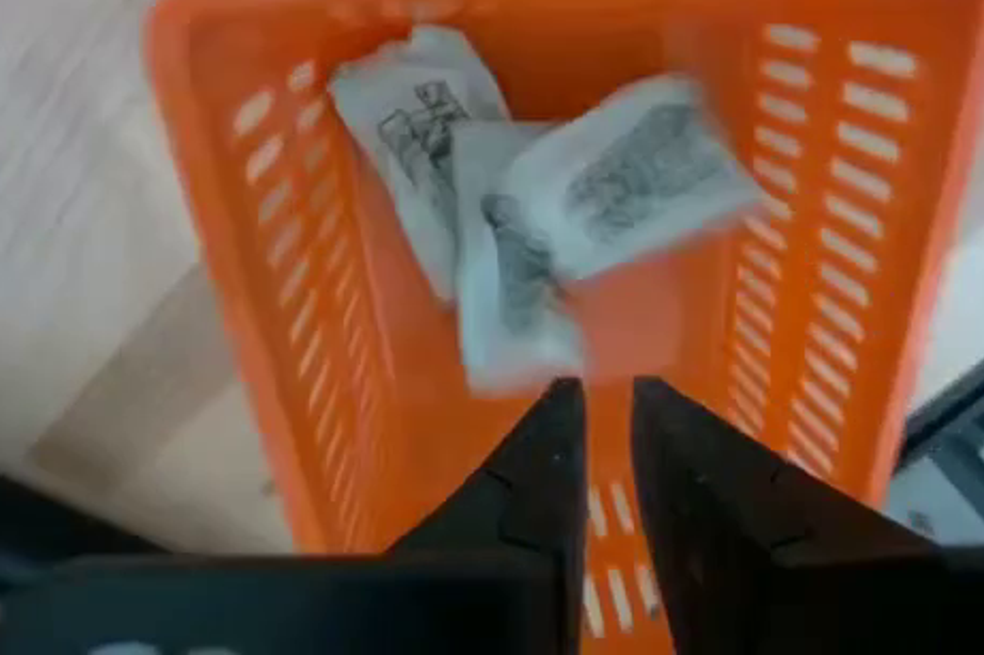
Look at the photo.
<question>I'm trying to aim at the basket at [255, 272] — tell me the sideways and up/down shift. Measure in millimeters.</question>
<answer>left: 49, then up: 23</answer>
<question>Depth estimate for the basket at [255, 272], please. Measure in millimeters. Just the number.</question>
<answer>96</answer>
